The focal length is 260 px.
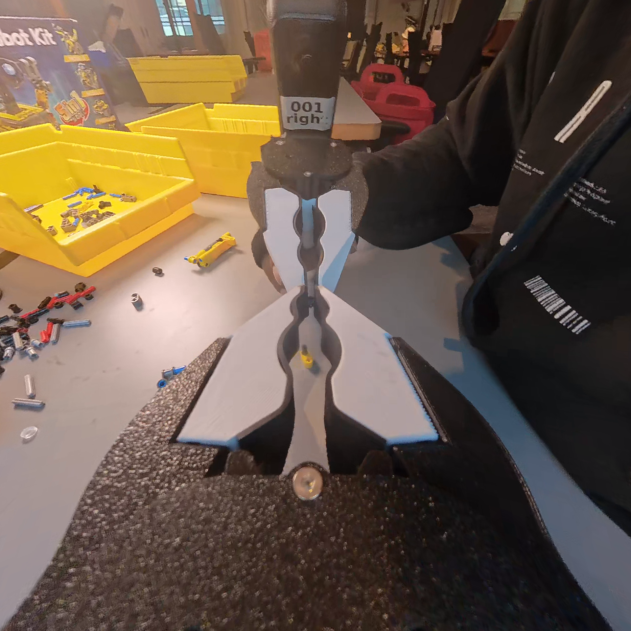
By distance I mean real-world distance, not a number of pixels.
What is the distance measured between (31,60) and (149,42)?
3.417 m

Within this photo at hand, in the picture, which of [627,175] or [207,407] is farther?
[627,175]

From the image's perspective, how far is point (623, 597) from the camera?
130 millimetres

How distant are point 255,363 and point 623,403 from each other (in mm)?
188

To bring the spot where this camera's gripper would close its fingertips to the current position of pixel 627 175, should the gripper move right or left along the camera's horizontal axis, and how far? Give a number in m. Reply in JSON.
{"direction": "right", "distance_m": 0.165}

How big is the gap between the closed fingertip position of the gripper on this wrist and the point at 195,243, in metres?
0.288

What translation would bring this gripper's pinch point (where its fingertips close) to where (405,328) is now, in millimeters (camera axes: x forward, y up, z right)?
(101, -27, 86)

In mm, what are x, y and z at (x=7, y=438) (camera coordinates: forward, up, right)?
(187, -87, -218)

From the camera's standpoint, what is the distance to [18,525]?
0.501ft

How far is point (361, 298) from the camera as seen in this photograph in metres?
0.285

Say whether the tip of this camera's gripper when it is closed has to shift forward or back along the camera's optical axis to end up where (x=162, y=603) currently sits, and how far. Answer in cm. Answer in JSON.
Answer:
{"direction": "back", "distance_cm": 11.4}

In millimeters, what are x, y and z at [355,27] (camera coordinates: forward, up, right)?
(3480, 3791, 525)

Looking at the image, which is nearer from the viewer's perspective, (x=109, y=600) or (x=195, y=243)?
(x=109, y=600)

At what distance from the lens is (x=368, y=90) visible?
39.03 inches

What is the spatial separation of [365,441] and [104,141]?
1.885 ft

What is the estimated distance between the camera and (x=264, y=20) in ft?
11.976

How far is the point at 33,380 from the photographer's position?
0.721ft

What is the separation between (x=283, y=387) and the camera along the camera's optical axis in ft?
0.252

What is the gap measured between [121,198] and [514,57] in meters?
0.559

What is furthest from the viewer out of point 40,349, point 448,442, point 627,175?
point 40,349

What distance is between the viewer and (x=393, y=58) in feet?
14.244

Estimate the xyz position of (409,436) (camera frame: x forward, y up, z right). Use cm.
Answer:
(6.5, -3.0, 2.3)

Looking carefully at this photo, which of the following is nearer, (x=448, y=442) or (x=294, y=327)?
(x=448, y=442)

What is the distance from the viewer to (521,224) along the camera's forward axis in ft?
0.629

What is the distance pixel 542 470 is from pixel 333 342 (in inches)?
6.96

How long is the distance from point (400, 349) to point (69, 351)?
0.965ft

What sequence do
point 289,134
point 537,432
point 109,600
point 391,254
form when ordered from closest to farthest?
1. point 109,600
2. point 537,432
3. point 289,134
4. point 391,254
